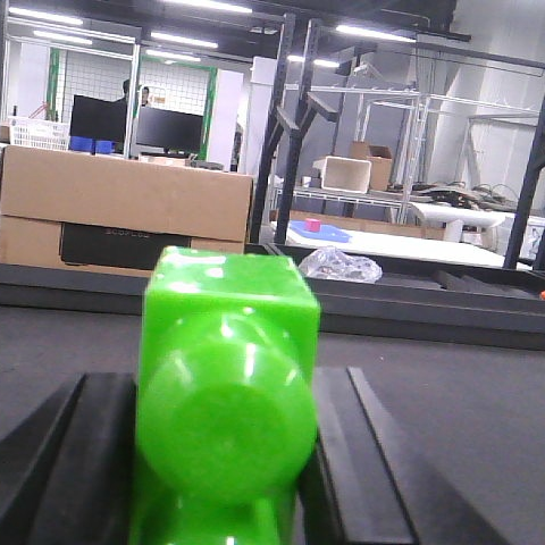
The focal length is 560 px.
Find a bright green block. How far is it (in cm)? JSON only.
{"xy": [227, 425], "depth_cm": 8.5}
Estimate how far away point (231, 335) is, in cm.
9.1
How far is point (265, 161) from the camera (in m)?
2.051
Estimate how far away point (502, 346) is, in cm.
116.5
